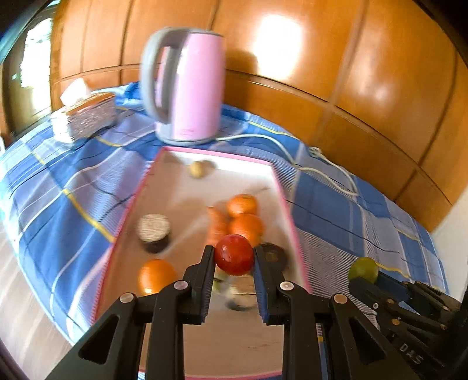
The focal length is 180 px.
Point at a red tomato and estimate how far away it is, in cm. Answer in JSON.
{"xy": [234, 254], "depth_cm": 10.5}
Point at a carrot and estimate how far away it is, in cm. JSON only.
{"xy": [216, 225], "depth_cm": 19.2}
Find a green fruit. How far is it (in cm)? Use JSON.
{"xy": [364, 269], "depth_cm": 12.4}
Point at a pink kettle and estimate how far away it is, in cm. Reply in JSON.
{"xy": [187, 85], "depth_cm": 25.4}
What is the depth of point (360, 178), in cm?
43.5
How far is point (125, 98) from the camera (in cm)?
50.3
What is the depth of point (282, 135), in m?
0.45
